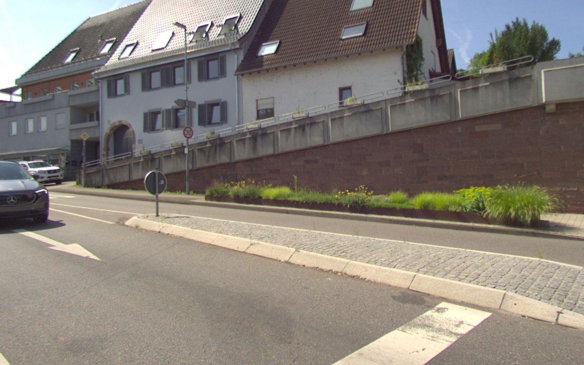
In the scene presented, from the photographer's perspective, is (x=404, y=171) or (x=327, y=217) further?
(x=404, y=171)

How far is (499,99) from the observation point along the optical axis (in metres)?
13.3

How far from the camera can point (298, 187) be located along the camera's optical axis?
17876 mm

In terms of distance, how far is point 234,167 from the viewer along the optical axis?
782 inches

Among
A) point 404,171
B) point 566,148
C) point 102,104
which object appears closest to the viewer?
point 566,148

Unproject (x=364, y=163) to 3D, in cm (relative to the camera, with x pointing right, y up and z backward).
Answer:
(282, 71, -1617)

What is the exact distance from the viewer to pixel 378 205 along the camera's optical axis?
12.8m

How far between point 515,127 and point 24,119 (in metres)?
38.8

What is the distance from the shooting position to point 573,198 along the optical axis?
12410 mm

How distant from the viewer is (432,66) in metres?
24.5

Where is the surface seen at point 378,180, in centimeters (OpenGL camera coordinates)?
(332, 8, -1587)

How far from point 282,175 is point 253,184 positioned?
1.93 meters

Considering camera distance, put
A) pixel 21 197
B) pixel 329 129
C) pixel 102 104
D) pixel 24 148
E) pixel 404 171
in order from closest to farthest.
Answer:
pixel 21 197
pixel 404 171
pixel 329 129
pixel 102 104
pixel 24 148

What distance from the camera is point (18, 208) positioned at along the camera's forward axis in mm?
10536

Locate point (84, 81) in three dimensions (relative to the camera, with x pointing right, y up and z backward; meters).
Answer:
(-17.13, 8.12, -34.87)

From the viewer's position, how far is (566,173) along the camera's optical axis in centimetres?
1247

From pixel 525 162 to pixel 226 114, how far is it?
1718cm

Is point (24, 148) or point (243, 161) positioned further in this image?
point (24, 148)

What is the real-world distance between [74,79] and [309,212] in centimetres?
3031

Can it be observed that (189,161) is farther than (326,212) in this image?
Yes

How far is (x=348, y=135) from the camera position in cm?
1629

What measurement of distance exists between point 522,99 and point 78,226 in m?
13.1

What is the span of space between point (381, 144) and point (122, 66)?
847 inches
